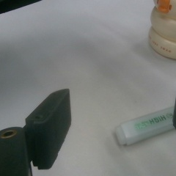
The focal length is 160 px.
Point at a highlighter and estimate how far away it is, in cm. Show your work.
Pixel: (146, 124)
Edges: (143, 116), (150, 137)
Span in pixels = √((150 − 143)² + (137 − 116)²) = 22 px
True span ≈ 2.3 cm
Distance = focal length × true span / span in pixels = 160 × 2.3 / 22 = 16.7 cm
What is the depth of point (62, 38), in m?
0.323
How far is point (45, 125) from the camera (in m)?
0.067
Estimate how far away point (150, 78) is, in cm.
23.7
